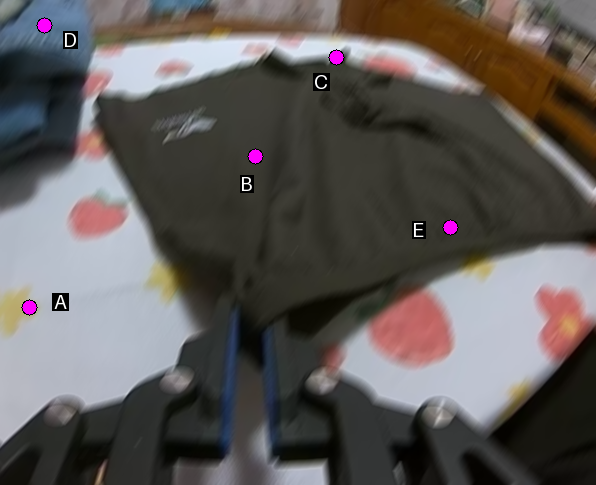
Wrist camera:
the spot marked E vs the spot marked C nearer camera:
the spot marked E
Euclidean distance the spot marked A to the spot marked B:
16.8 cm
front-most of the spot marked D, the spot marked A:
the spot marked A
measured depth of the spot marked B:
24.6 cm
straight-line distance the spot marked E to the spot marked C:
27.3 cm
